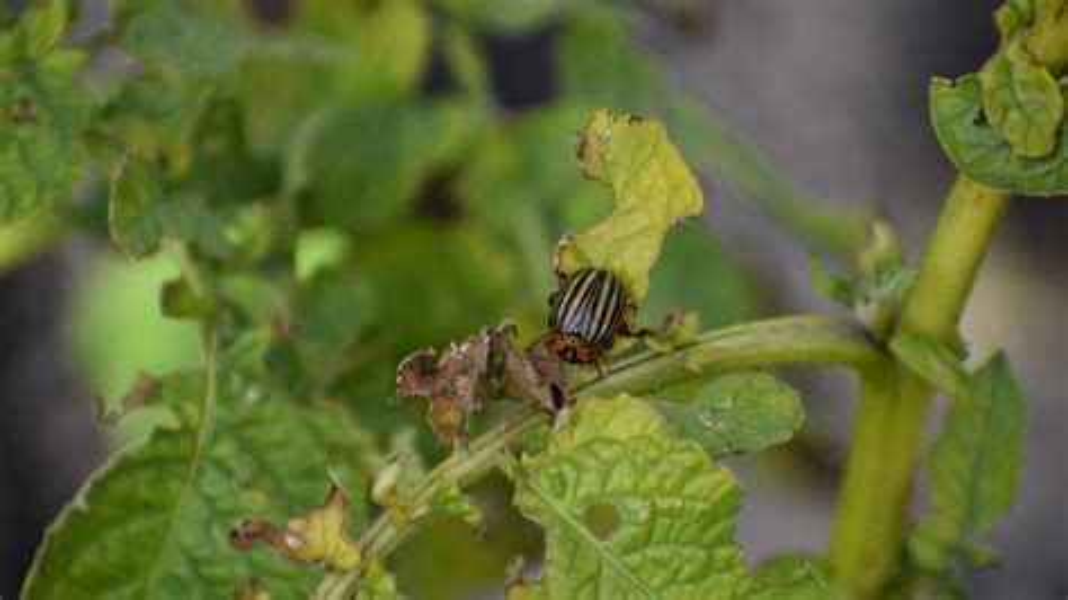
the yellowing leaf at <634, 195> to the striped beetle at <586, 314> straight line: 0.016 metres
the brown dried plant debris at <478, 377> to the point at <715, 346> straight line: 0.028 metres
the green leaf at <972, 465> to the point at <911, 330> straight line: 0.028 metres
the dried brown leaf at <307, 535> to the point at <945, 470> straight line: 0.085 metres
